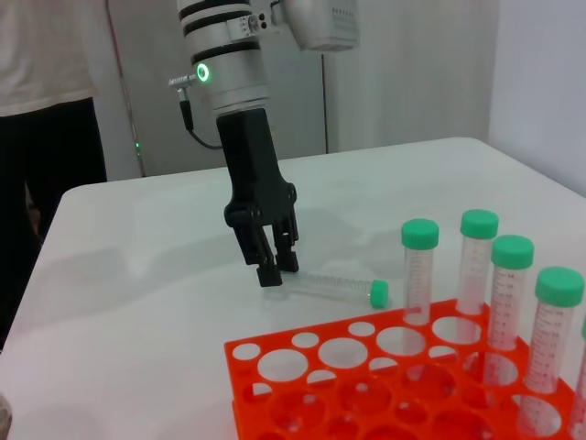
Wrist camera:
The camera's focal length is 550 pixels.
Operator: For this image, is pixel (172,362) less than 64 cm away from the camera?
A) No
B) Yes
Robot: B
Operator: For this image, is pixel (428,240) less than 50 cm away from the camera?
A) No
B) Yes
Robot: B
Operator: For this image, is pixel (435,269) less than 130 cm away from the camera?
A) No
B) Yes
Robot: B
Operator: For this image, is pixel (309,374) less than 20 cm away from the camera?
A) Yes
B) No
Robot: B
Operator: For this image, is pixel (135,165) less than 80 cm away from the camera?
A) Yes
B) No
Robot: B
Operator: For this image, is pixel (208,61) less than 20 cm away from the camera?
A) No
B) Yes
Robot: A
